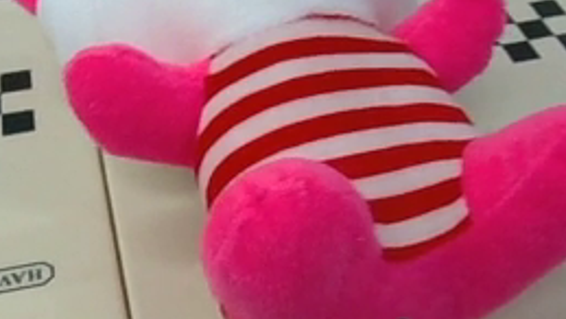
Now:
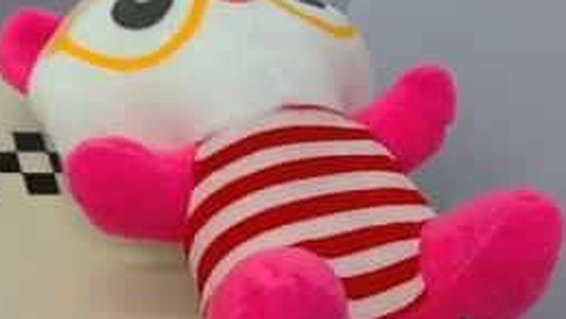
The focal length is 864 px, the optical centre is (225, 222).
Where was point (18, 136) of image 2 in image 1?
hidden
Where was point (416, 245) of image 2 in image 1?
moved
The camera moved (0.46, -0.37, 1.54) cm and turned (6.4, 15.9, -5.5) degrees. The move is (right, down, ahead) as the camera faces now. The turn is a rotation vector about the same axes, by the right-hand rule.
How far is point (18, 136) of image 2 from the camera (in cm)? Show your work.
Match in image 1: hidden, so can't triangulate
Estimated depth ≈ 33.8 cm
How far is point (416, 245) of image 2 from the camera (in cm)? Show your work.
Match in image 1: it moved, so can't triangulate
Estimated depth ≈ 24.3 cm
